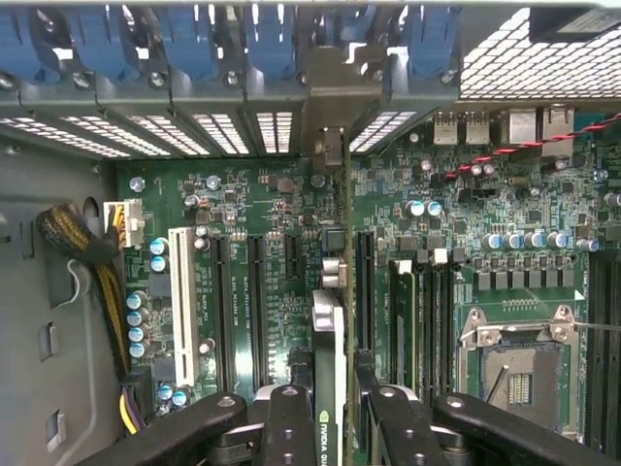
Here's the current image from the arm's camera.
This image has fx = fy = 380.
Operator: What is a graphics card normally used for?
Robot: It processes images and sends them to a display.
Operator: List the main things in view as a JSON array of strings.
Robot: ["motherboard", "graphics card", "gripper", "CPU socket", "expansion slots", "memory slots", "cable bundle", "red and black wire", "computer case"]
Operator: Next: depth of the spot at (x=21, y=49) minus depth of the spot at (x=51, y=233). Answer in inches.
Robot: -2.1 inches
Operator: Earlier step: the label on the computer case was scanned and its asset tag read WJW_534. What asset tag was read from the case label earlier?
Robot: WJW_534
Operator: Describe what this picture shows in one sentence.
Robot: A black gripper is holding a card inside an open computer case, above a green circuit board with slots, connectors and a processor socket.
